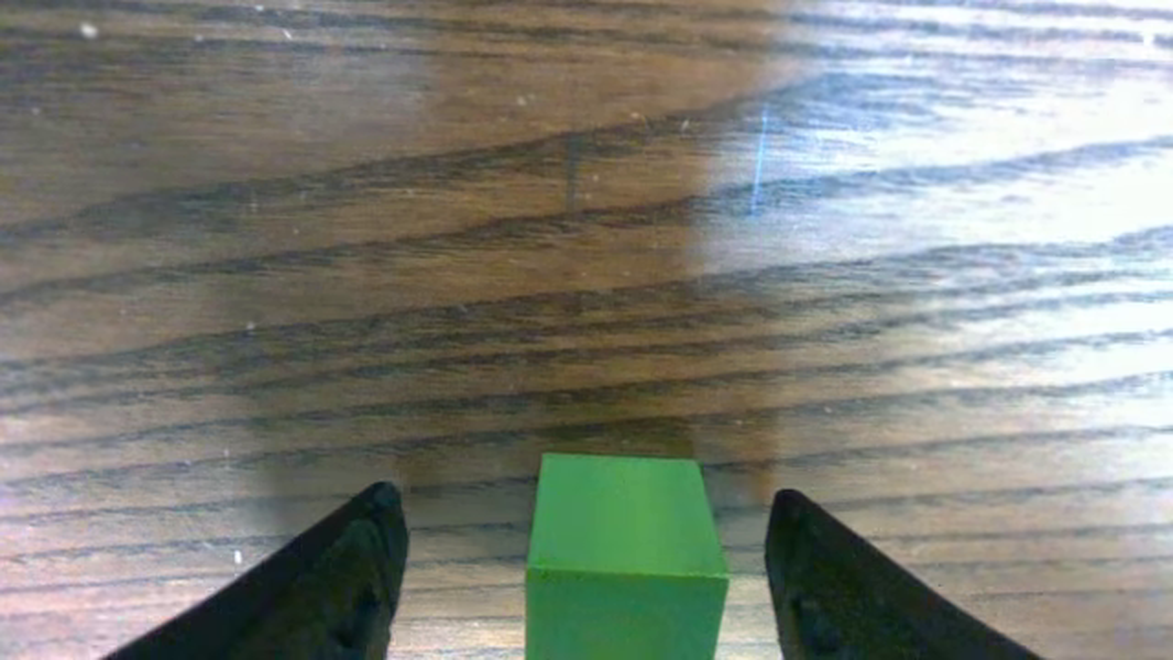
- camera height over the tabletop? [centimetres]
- 8.5 cm.
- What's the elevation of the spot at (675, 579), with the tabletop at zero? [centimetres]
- 2.5 cm.
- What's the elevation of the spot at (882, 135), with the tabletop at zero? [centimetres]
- 0.0 cm.
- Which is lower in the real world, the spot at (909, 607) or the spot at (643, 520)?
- The spot at (643, 520).
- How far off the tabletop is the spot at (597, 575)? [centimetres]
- 2.5 cm.
